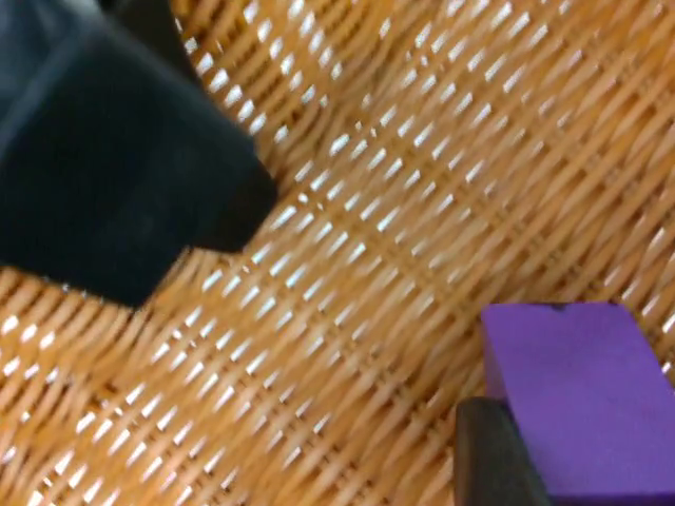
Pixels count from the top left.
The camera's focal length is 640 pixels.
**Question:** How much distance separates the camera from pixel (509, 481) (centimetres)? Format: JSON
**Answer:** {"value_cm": 8.6}

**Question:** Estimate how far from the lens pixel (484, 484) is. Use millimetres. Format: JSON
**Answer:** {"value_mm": 85}

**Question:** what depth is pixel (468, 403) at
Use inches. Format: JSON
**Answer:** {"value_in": 4.5}

